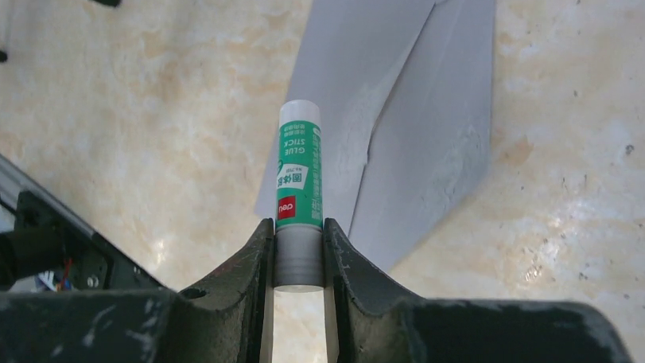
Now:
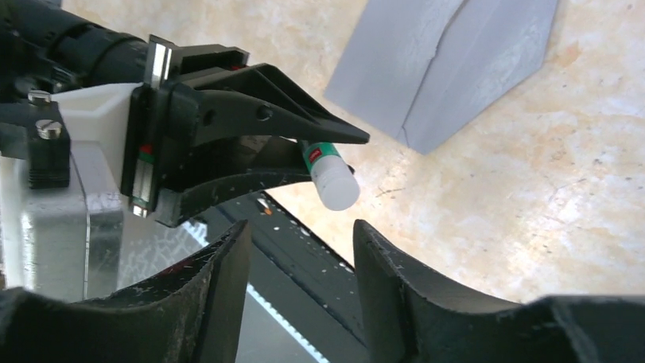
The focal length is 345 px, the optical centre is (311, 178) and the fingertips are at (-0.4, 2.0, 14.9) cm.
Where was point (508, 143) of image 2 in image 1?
[472, 258]
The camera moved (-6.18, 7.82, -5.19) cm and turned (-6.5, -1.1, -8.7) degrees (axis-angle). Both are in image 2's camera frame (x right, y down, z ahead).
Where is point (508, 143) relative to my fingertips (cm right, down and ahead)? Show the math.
In image 1: (472, 258)
Lens distortion: small
Corrected for the turn = (472, 258) rotated by (6.5, 1.1, 8.7) degrees = (465, 242)
Disparity in y = 242 - 143 = 99 px
Pixels from centre = 242 - 178 = 64 px
Depth = (focal length * move down - pixels from centre * move ahead) / disparity = (345 * 7.82 - 64 * (-5.19)) / 99 = (2697.9 - (-332.16)) / 99 = 3030.06 / 99 = 30.6 cm
Right of the camera ~ 17.7 cm
Down from the camera ~ -3.1 cm
From the fingertips = (right, down, depth) - fingertips = (17.7, -3.1, 30.6) - (-0.4, 2.0, 14.9) = (18.1, -5.1, 15.7) cm
Between the fingers? no
